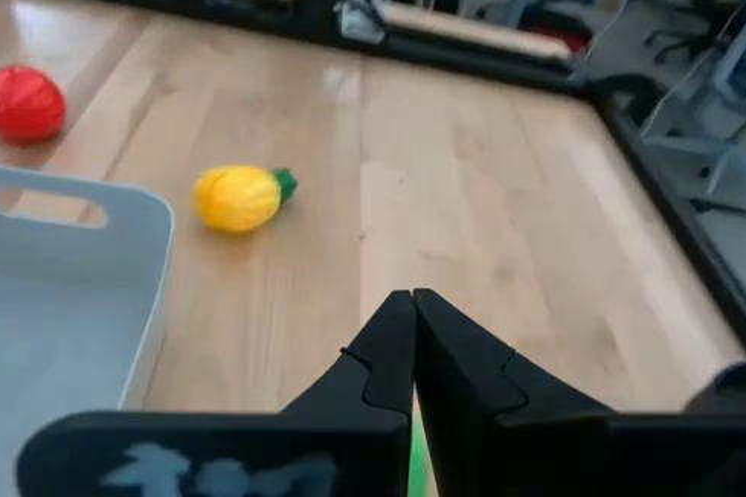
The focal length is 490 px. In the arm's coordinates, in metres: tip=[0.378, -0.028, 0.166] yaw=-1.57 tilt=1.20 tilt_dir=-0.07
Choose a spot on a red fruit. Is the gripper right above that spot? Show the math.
Red fruit: pixel (22, 104)
Going straight down, the gripper lands: below the image
Gap right in the image ≈ -0.231 m
Gap up in the image ≈ 0.242 m
Image right, in the arm's axes = (cos(yaw), sin(yaw)) = (cos(-1.57), sin(-1.57)) = (0.001, -1.000)
Image up, in the arm's axes = (-sin(yaw), cos(yaw)) = (1.000, 0.001)
Move = gap right × image right + gap up × image up = -0.231 × (0.001, -1.000) + 0.242 × (1.000, 0.001) = (0.242, 0.231) m
Target = tip + move = (0.378, -0.028) + (0.242, 0.231) = (0.620, 0.203) m
Distance to move = √(0.242² + 0.231²) = 0.335 m
Lined up (within 0.02 m)? 0.335 ≥ 0.02, so no
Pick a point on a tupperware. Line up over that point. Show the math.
Tupperware: pixel (9, 299)
Going straight down, the gripper lands: below the image
Gap right in the image ≈ -0.180 m
Gap up in the image ≈ 0.105 m
Image right, in the arm's axes = (cos(yaw), sin(yaw)) = (cos(-1.57), sin(-1.57)) = (0.001, -1.000)
Image up, in the arm's axes = (-sin(yaw), cos(yaw)) = (1.000, 0.001)
Move = gap right × image right + gap up × image up = -0.180 × (0.001, -1.000) + 0.105 × (1.000, 0.001) = (0.105, 0.180) m
Target = tip + move = (0.378, -0.028) + (0.105, 0.180) = (0.483, 0.152) m
Distance to move = √(0.105² + 0.180²) = 0.208 m
Lined up before moving (within 0.02 m)? 0.208 ≥ 0.02, so no
